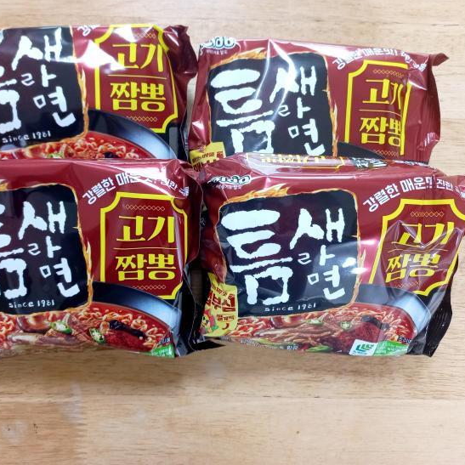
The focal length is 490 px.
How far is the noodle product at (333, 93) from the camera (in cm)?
31.2
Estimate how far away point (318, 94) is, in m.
0.291
